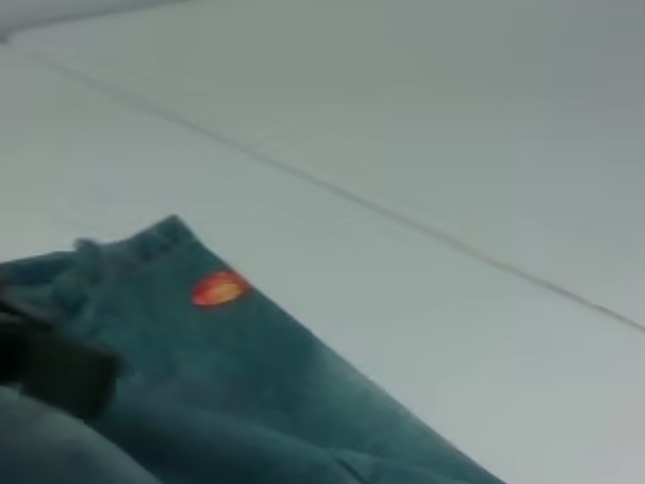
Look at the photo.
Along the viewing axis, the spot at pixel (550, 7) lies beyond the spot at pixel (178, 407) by 25 inches.
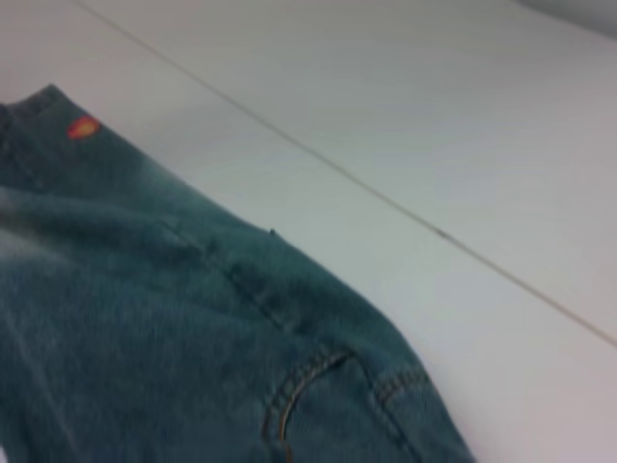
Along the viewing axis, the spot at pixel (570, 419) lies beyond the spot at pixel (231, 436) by 2 inches.
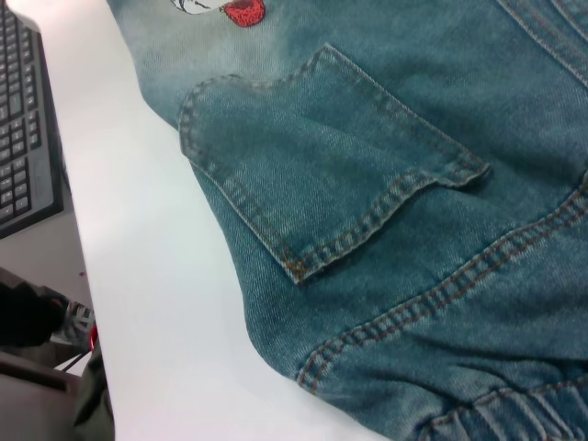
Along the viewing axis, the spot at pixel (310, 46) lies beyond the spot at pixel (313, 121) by 2 inches.
